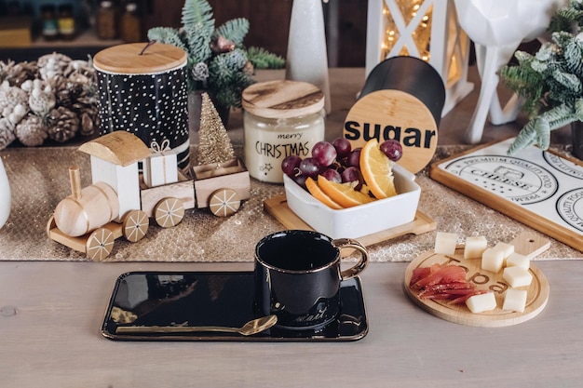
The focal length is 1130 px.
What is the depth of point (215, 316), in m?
1.13
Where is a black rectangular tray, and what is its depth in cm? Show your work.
Position in the image: (213, 307)
Endpoints: (109, 301), (366, 316)
Size in the image = sqrt((366 - 109)**2 + (316 - 301)**2) = 257 px
Real size ~ 26.4 cm
Depth = focal length * real size / size in the image = 1130 * 26.4 / 257 = 116.1 cm
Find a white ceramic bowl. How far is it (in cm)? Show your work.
Position in the image: (359, 213)
Endpoints: (295, 213), (418, 203)
Size in the image = sqrt((418 - 295)**2 + (213 - 203)**2) = 123 px
Real size ~ 13.8 cm
Depth = focal length * real size / size in the image = 1130 * 13.8 / 123 = 126.8 cm
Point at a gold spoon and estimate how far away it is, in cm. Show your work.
Position in the image: (201, 328)
Endpoints: (115, 330), (276, 321)
Size in the image = sqrt((276 - 115)**2 + (330 - 321)**2) = 161 px
Real size ~ 15.8 cm
Depth = focal length * real size / size in the image = 1130 * 15.8 / 161 = 110.9 cm
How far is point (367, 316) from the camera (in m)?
1.14
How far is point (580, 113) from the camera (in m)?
1.34
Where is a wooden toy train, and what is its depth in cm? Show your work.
Position in the image: (138, 194)
Endpoints: (54, 211), (248, 172)
Size in the image = sqrt((248 - 54)**2 + (211 - 172)**2) = 198 px
Real size ~ 22.0 cm
Depth = focal length * real size / size in the image = 1130 * 22.0 / 198 = 125.6 cm
